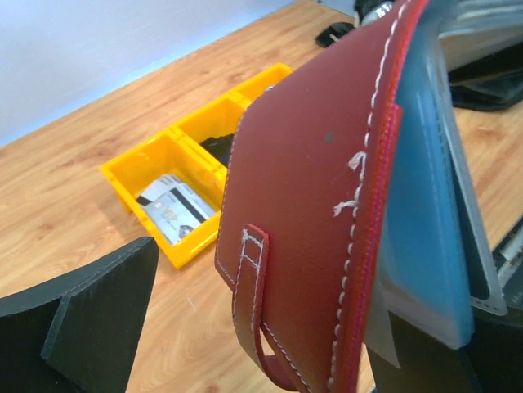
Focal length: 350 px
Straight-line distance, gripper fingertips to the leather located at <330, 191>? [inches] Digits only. 3.3
